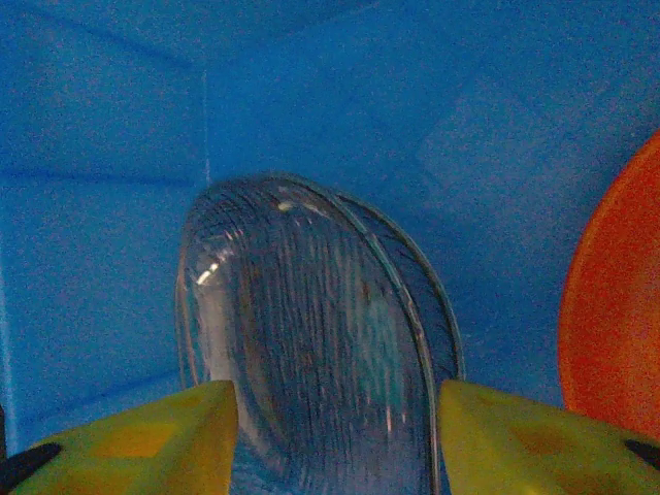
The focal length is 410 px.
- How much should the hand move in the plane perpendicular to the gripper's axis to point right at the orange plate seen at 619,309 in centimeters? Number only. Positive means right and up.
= 7.4, 1.3
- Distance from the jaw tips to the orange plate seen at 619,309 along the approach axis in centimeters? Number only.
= 1.9
